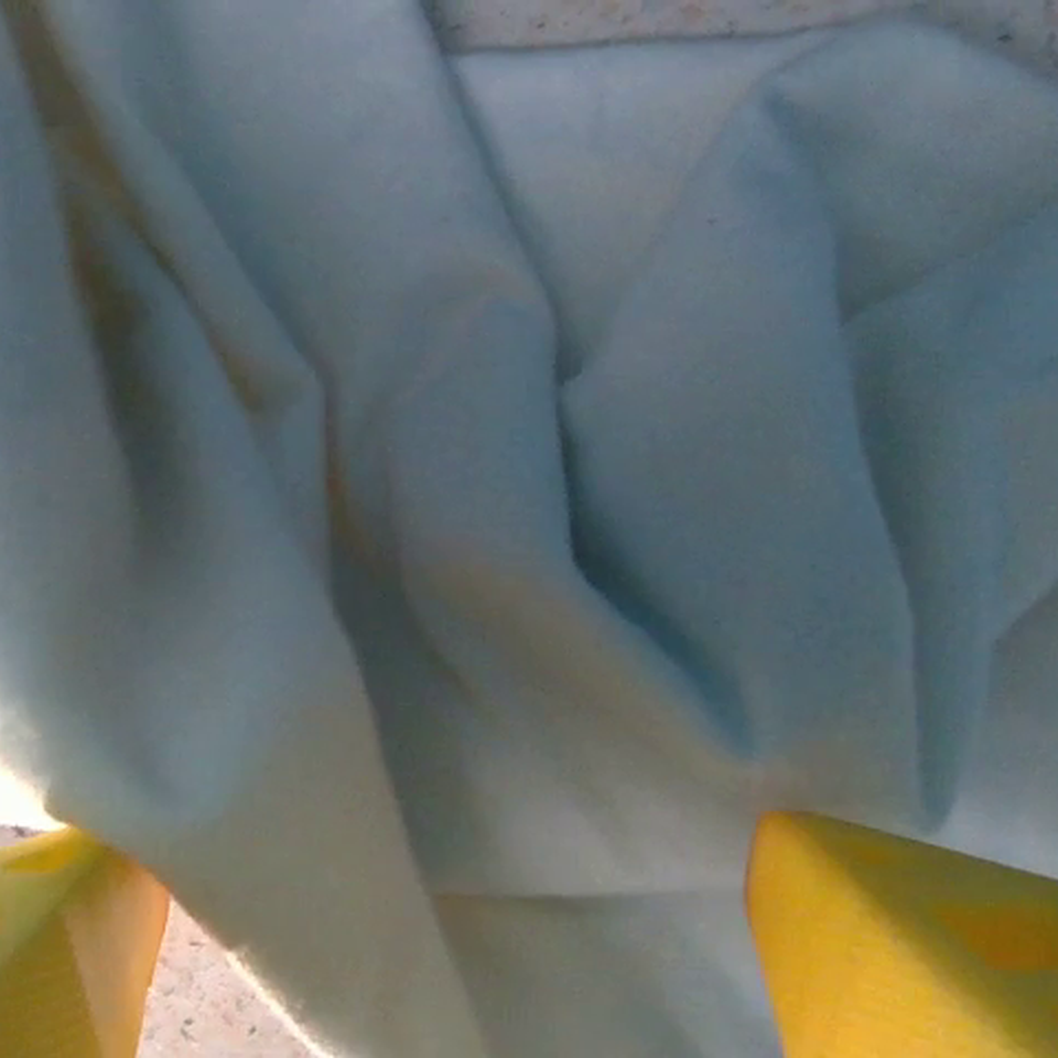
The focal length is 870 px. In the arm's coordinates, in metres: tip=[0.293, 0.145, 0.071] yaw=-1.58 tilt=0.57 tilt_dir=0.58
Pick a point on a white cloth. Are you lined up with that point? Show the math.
White cloth: pixel (366, 474)
Where the gripper would land: (534, 776)
Offset right in the image ≈ -0.025 m
Offset up in the image ≈ 0.045 m
Image right, in the arm's axes = (cos(yaw), sin(yaw)) = (cos(-1.58), sin(-1.58)) = (-0.009, -1.000)
Image up, in the arm's axes = (-sin(yaw), cos(yaw)) = (1.000, -0.009)
Move = offset right · image right + offset up · image up = -0.025 · (-0.009, -1.000) + 0.045 · (1.000, -0.009) = (0.045, 0.025) m
New position = tip + move = (0.293, 0.145) + (0.045, 0.025) = (0.338, 0.170) m
Length of the move = √(0.045² + 0.025²) = 0.051 m
Lined up (within 0.02 m)? 0.051 ≥ 0.02, so no
